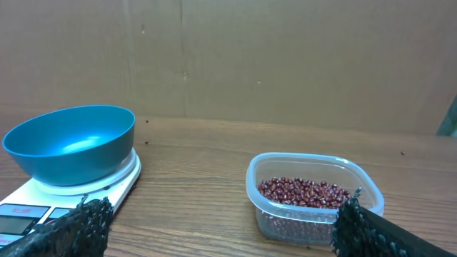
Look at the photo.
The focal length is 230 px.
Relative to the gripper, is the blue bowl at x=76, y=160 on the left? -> yes
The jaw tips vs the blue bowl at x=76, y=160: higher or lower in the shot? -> lower
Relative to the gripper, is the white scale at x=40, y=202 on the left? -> yes
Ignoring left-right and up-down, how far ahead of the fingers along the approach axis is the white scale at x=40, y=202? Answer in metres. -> approx. 0.166 m
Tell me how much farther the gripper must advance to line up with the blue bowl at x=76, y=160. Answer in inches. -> approx. 6.6 in
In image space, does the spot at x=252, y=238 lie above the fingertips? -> no
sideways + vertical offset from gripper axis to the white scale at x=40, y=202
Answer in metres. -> 0.253 m to the left, 0.150 m down
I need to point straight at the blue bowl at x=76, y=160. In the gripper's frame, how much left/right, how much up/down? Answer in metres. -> 0.186 m to the left, 0.084 m down
